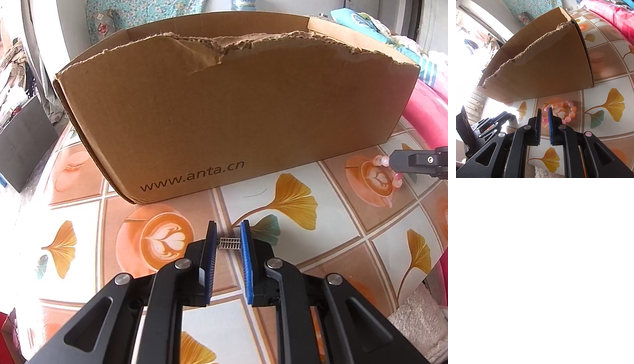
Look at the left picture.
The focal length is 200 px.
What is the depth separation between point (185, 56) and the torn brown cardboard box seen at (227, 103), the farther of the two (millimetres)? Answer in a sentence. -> The torn brown cardboard box seen at (227, 103) is farther from the camera than point (185, 56) by 26 millimeters.
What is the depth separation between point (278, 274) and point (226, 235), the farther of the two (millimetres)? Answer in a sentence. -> Point (226, 235) is farther from the camera than point (278, 274) by 58 millimeters.
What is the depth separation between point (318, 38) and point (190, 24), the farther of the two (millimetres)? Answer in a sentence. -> Point (190, 24) is farther from the camera than point (318, 38) by 136 millimeters.
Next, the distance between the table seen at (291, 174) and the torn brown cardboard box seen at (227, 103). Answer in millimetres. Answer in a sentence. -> A straight line from the table seen at (291, 174) to the torn brown cardboard box seen at (227, 103) would be 91 millimeters long.
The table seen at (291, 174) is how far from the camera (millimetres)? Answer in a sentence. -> Seen from the camera, the table seen at (291, 174) lies at a depth of 160 millimeters.
